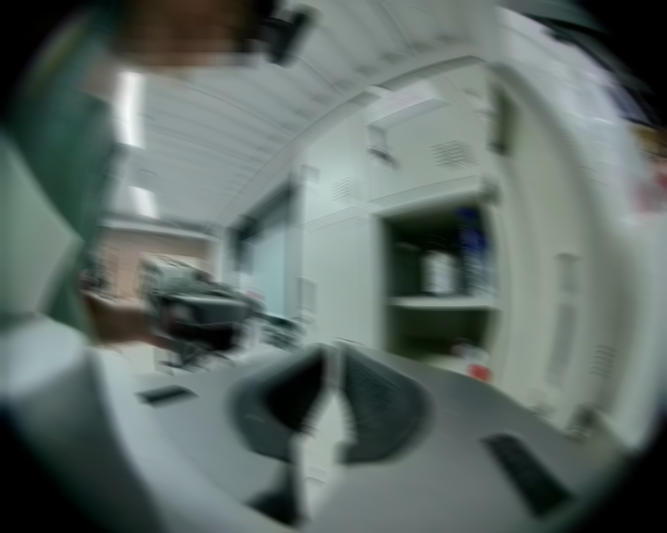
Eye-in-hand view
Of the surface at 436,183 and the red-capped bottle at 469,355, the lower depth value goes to the surface at 436,183.
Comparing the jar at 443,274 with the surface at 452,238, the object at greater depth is the surface at 452,238.
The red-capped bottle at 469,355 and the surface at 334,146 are 31.4 inches apart.
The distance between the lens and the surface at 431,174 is 11.1 inches.
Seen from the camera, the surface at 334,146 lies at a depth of 18.9 inches.
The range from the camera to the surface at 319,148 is 21.0 inches.
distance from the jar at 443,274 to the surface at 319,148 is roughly 24.4 inches
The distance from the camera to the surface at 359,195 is 15.9 inches.
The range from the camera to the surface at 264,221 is 103.7 inches.
